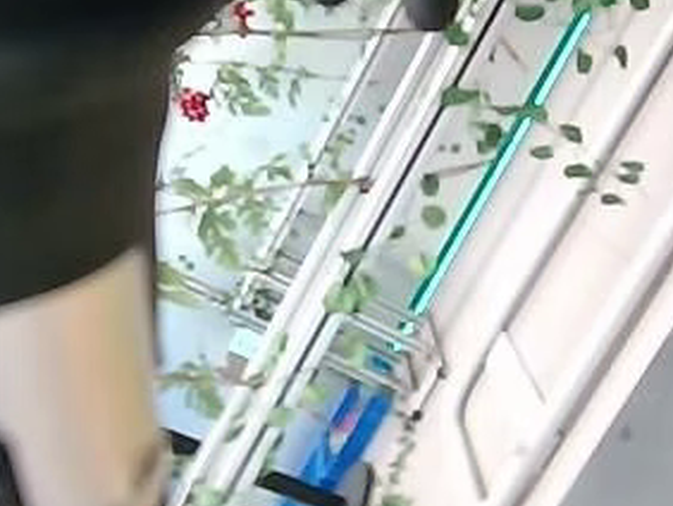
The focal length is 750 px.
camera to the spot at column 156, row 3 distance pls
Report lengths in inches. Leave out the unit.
2.2
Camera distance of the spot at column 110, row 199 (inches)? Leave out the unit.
2.4
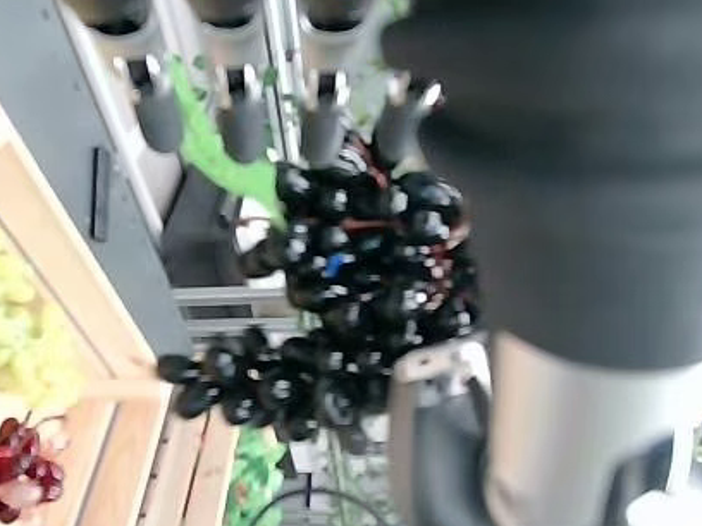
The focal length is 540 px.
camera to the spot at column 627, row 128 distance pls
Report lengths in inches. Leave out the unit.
2.1
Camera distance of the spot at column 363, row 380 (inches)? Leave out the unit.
9.4
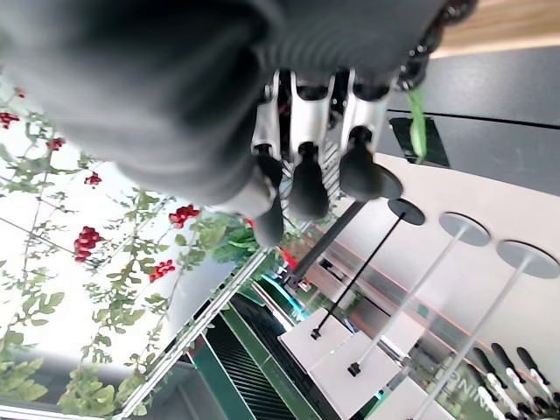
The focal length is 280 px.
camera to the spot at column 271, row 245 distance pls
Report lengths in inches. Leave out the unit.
5.2
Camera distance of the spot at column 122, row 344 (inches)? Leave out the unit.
41.6
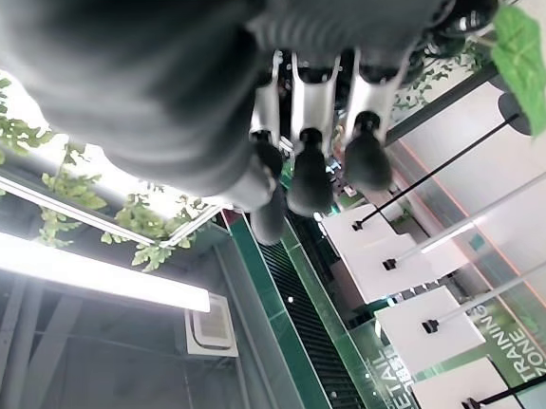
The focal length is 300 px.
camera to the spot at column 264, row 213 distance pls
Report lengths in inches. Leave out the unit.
4.8
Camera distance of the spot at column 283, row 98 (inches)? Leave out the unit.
4.9
